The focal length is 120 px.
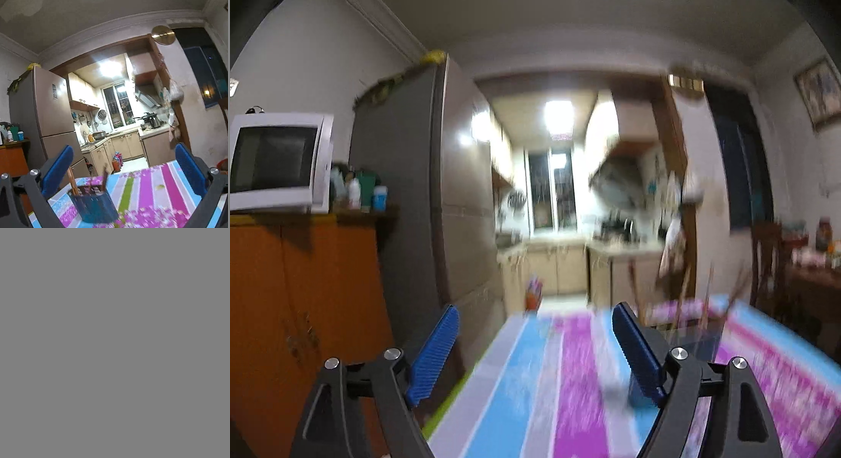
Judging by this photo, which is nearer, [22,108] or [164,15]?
[22,108]

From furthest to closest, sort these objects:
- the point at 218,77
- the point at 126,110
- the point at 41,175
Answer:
the point at 126,110
the point at 218,77
the point at 41,175

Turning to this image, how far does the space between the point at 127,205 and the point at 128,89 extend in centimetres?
356.1

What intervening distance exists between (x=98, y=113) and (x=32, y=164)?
287.2cm

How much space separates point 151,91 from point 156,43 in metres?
1.051

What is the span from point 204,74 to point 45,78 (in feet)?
6.768

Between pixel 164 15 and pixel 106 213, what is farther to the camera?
pixel 164 15

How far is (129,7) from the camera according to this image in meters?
1.260

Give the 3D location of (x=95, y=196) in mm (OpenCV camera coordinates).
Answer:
(-59, 248, 311)

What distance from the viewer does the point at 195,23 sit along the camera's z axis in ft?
4.387

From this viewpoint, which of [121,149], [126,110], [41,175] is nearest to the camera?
[41,175]

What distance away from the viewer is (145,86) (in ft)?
7.710

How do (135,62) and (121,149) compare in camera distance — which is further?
(121,149)

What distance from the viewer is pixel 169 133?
5.029 feet

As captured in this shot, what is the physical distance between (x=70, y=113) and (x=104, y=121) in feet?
7.524

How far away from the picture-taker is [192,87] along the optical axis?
4.379 feet

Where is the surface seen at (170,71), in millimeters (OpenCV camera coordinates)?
(707, -539, 1389)

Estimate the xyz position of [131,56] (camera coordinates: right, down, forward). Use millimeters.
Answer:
(263, -894, 1782)

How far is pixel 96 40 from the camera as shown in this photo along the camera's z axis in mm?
1596

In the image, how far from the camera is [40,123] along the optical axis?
948 millimetres

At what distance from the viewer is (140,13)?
1.406 metres

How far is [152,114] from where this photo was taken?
2.291 meters

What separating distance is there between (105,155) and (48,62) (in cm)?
204.3
